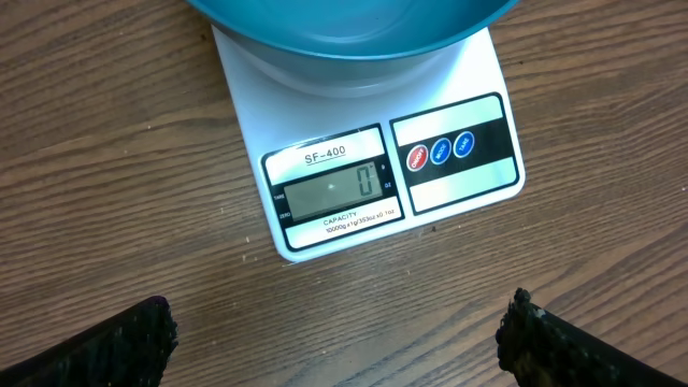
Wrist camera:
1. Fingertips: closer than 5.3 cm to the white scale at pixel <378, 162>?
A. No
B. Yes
A. No
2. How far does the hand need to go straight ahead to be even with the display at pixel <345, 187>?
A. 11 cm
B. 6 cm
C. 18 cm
A. 11 cm
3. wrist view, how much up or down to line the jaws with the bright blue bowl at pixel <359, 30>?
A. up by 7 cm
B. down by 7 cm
A. up by 7 cm
